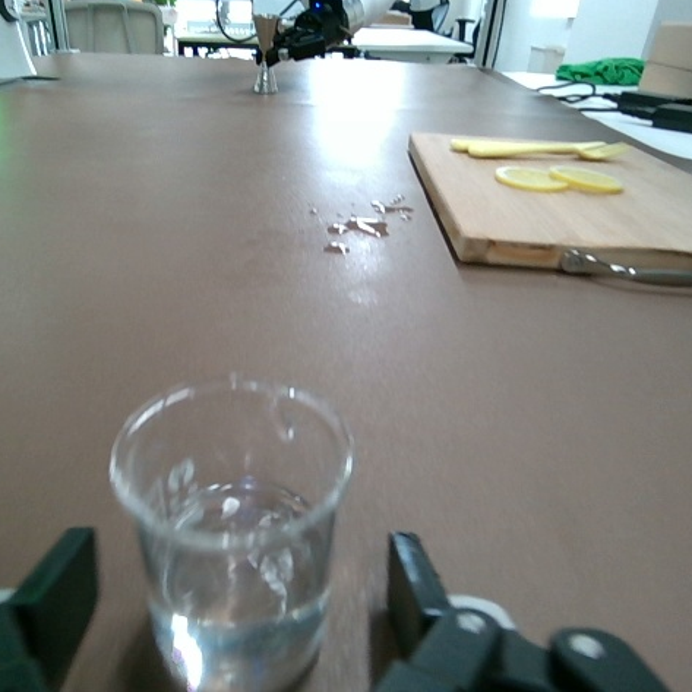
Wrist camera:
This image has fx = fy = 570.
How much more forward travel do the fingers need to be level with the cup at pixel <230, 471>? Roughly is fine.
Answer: 0.02 m.
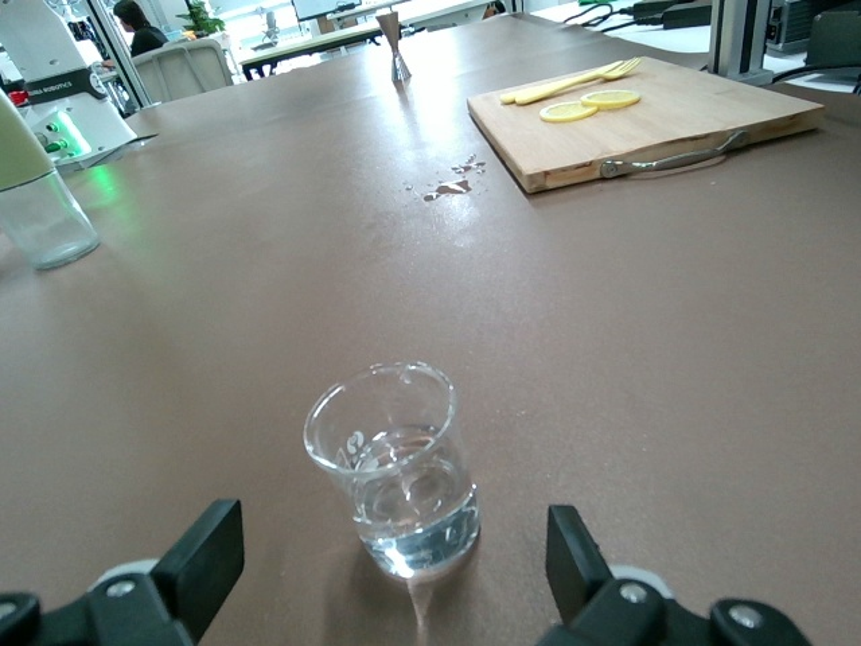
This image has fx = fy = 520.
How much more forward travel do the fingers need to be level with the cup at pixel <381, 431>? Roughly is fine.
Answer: 0.03 m.
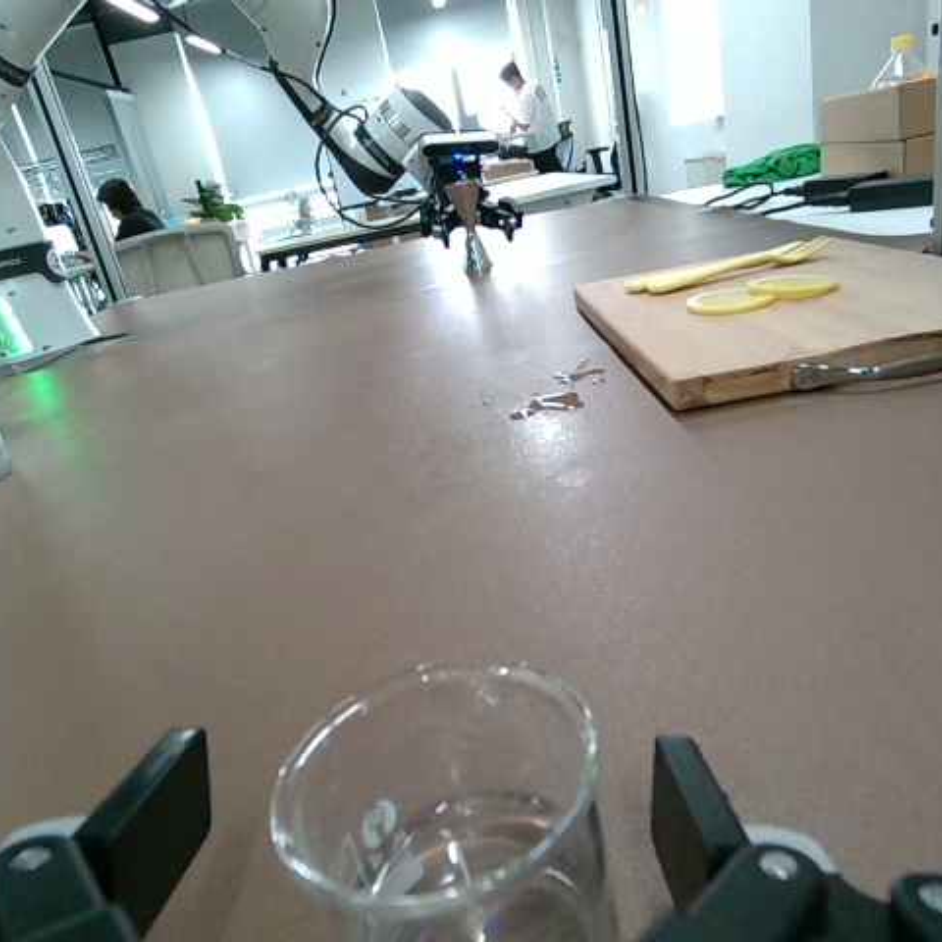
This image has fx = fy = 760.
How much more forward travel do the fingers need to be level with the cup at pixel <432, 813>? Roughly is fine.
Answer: 0.01 m.
